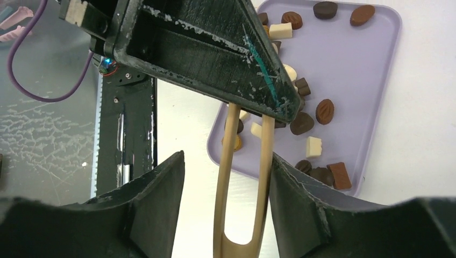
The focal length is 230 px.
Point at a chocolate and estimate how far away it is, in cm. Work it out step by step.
Position in the image: (303, 123)
Edge pixels: (295, 134), (309, 115)
Size in pixels = sqrt((309 - 295)^2 + (134 - 115)^2) = 24 px
True size: about 3.4 cm
Distance from the camera = focal length * true size / size in pixels = 230 * 3.4 / 24 = 32.6 cm
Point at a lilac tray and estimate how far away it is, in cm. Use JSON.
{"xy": [339, 55], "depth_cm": 35.5}
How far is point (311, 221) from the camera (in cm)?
6.9
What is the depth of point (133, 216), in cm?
6.9
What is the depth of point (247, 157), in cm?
35.7
